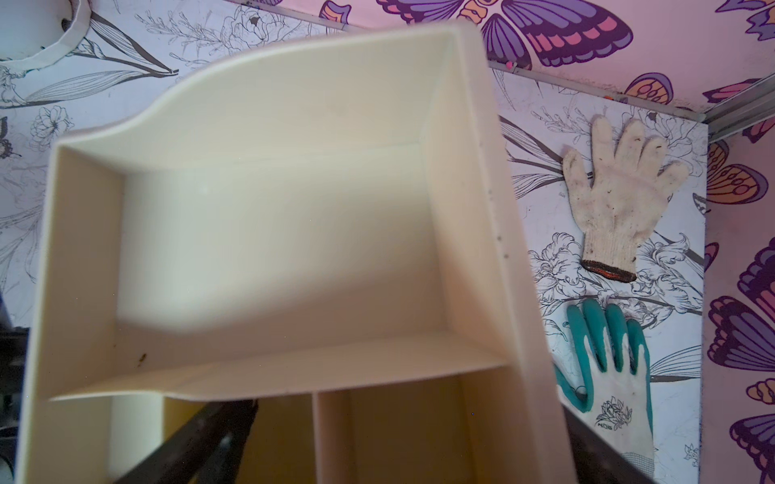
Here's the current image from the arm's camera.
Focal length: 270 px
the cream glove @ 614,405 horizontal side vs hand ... Right.
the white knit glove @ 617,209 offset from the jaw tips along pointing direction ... 28.3cm.
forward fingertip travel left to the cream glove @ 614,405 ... 13.9cm.
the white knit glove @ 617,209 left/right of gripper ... Right.
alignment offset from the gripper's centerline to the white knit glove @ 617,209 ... Right by 31.5cm / down by 4.3cm.
